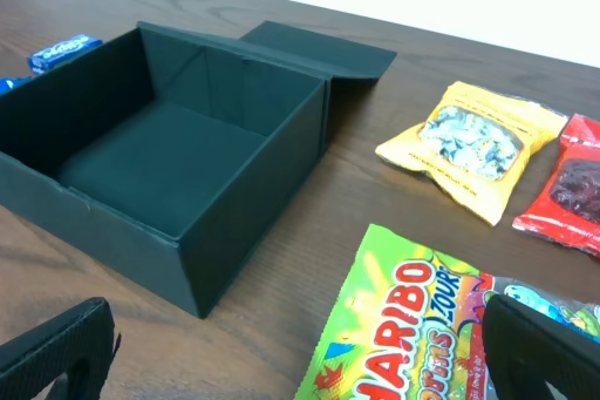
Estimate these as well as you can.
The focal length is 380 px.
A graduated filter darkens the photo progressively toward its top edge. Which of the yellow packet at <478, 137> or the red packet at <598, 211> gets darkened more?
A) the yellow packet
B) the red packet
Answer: A
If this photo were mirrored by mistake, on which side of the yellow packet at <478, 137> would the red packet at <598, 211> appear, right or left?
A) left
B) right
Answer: A
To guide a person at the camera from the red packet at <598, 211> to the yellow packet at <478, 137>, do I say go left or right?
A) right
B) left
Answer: B
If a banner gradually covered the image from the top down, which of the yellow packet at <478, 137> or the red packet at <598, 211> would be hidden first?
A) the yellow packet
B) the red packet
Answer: A
